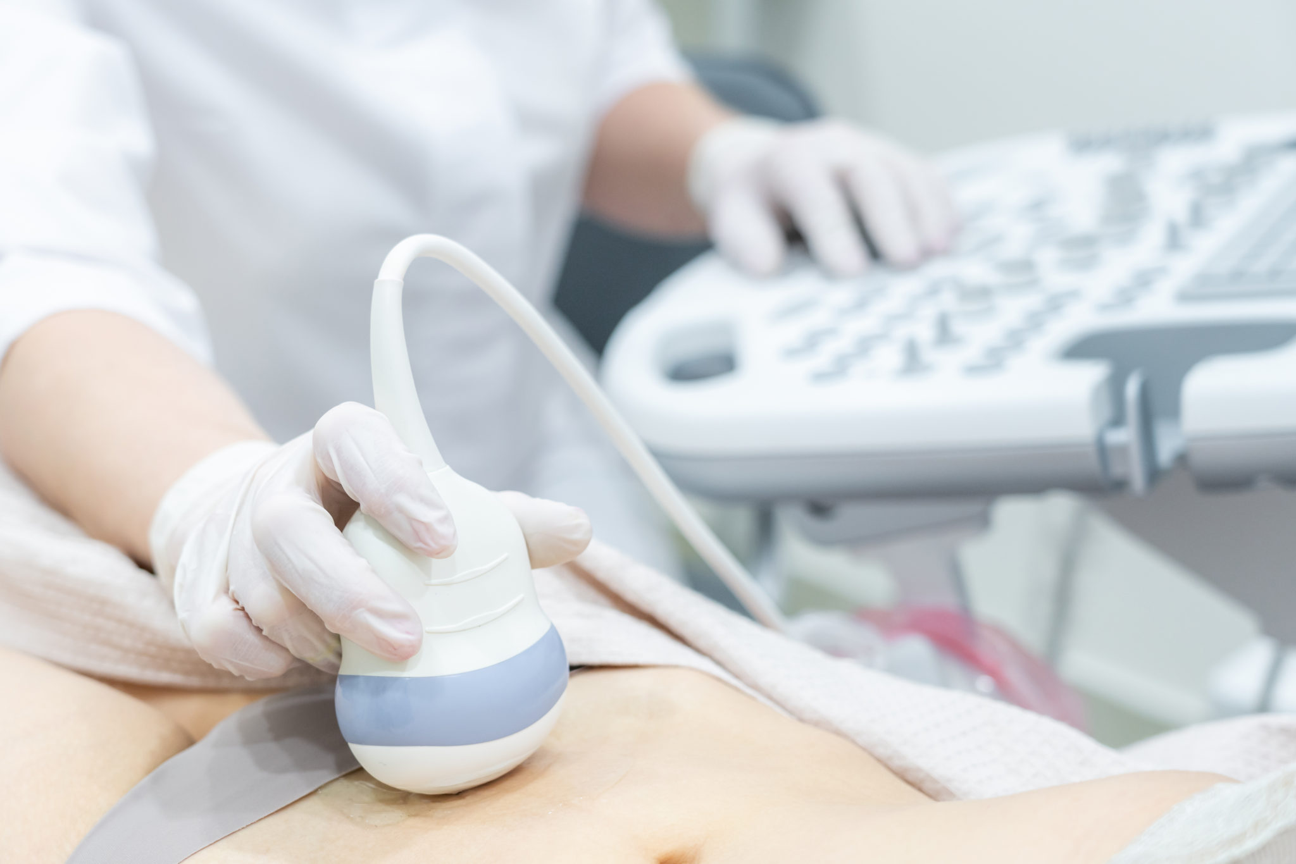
the gray band on probe @ (455,699) end-to-end length	69 millimetres
lens-to-probe cable @ (588,398) distance	573 millimetres
distance camera to the gray band on probe @ (455,699)	471 millimetres
the white latex glove @ (297,547) z-depth	476 millimetres
